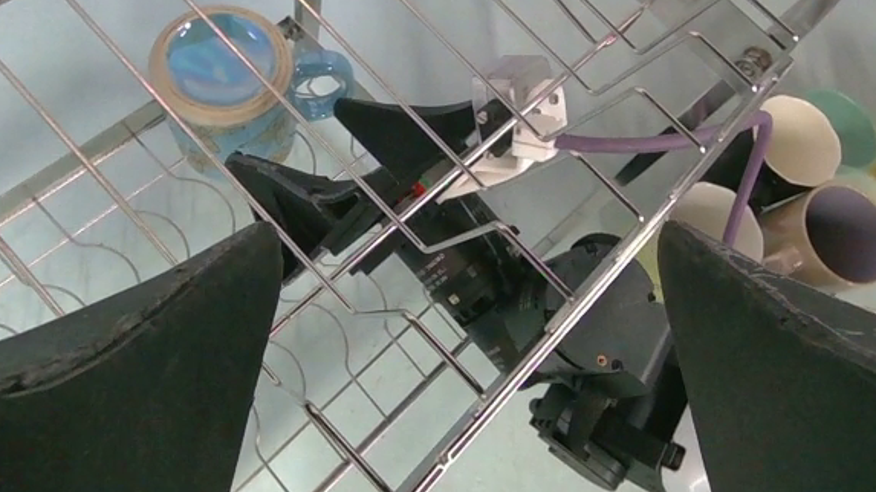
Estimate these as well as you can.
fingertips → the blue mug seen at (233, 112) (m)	0.285
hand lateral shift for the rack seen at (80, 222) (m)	0.272 left
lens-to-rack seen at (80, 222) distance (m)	0.456
